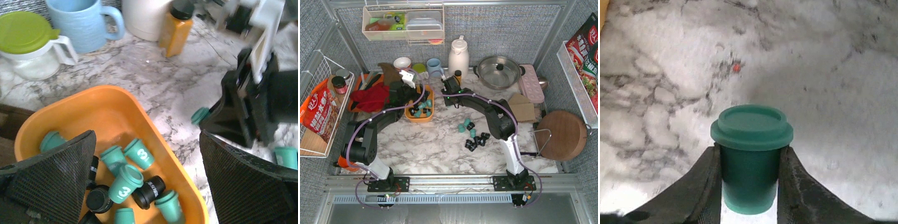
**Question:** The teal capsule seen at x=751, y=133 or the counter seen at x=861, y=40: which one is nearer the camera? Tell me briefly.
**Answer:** The teal capsule is the nearer one.

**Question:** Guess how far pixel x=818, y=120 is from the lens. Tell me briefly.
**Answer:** Somewhere near 17.4 centimetres.

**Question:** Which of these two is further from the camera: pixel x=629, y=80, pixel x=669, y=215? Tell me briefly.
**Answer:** The more distant is pixel x=629, y=80.

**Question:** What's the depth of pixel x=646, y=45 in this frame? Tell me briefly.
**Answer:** That's 17.1 centimetres.

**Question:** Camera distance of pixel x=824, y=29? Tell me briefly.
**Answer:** About 16.7 centimetres.

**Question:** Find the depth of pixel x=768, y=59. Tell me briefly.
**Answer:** About 17.1 centimetres.

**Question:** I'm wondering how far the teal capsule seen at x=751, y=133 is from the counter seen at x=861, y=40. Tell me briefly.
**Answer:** roughly 8.3 centimetres

